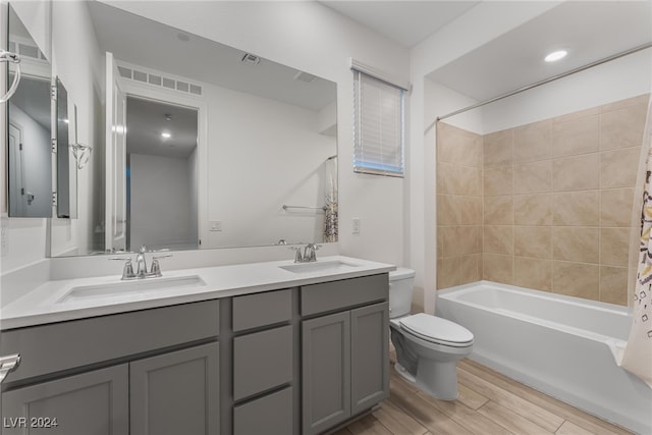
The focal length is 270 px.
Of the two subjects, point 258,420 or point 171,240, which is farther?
point 171,240

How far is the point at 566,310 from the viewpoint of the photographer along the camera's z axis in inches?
89.4

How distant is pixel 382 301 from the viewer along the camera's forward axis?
5.19ft

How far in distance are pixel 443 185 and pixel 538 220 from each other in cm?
94

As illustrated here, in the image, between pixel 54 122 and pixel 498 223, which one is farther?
pixel 498 223

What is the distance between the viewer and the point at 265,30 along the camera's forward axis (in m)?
1.78

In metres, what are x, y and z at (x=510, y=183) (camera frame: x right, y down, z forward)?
(1.86, -0.34, 2.74)

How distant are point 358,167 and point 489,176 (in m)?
1.65

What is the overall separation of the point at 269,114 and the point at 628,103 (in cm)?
270

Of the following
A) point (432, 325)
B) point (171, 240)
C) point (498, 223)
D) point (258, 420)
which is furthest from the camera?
point (498, 223)

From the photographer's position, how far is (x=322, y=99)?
6.64 ft

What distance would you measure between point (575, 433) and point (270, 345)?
5.57 ft

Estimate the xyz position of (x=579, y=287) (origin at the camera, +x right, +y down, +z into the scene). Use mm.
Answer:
(2126, 590, 2289)

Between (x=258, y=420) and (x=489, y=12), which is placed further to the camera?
(x=489, y=12)

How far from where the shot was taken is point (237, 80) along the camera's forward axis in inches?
67.7

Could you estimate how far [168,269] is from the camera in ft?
4.88

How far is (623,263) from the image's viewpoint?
207 cm

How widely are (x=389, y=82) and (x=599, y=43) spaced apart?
4.81ft

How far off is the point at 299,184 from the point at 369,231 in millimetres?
726

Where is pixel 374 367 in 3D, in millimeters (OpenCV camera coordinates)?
(272, 842, 1532)

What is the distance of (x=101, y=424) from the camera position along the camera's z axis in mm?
866

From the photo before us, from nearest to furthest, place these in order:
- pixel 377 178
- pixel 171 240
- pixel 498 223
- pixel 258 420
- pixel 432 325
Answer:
pixel 258 420
pixel 171 240
pixel 432 325
pixel 377 178
pixel 498 223

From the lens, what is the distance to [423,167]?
245 cm
